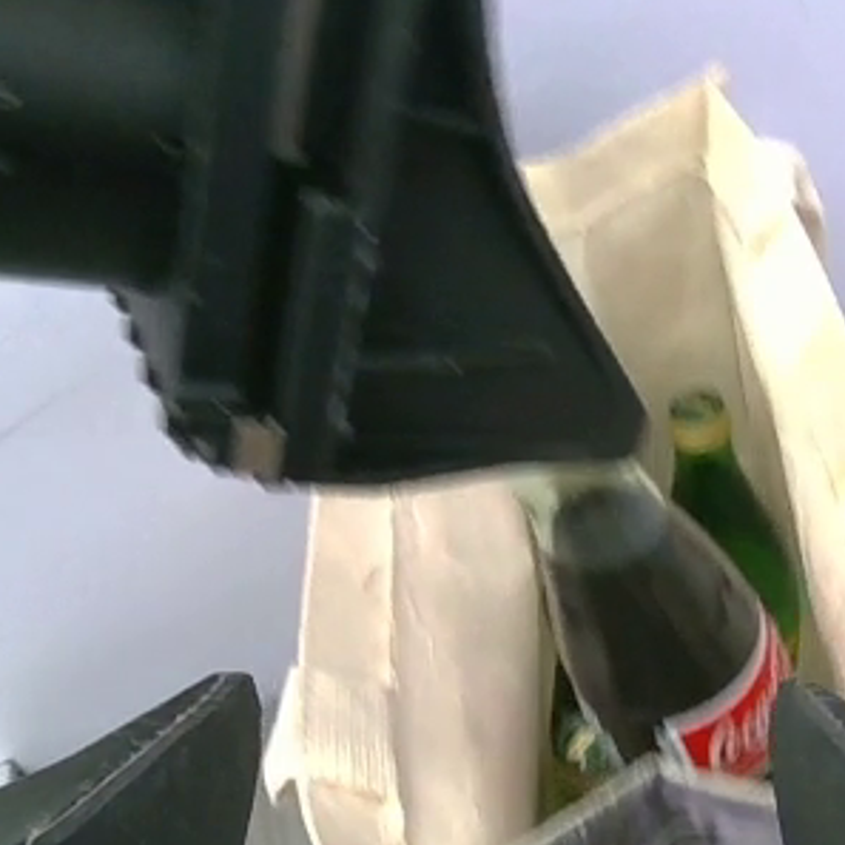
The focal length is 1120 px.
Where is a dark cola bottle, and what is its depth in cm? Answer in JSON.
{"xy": [675, 658], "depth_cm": 27.6}
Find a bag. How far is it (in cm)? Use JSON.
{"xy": [681, 217], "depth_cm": 47.4}
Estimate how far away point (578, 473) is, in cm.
25.8
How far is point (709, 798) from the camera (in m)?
0.239
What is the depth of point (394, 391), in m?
0.197
